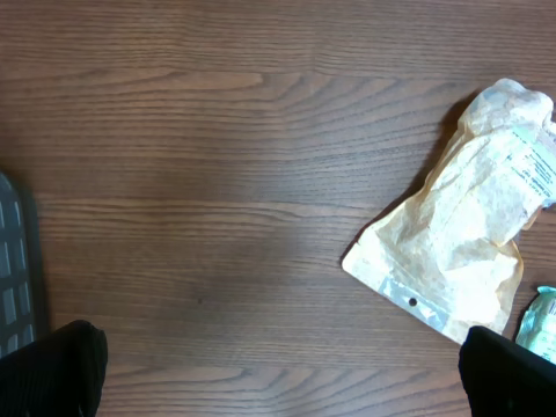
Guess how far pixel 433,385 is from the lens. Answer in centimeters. 36.9cm
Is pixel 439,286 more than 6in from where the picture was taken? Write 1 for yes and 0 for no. 1
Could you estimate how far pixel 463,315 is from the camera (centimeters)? 34.3cm
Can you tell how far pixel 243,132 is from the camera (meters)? 0.361m
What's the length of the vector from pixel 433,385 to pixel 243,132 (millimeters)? 311mm
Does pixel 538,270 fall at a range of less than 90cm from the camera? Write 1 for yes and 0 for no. 1
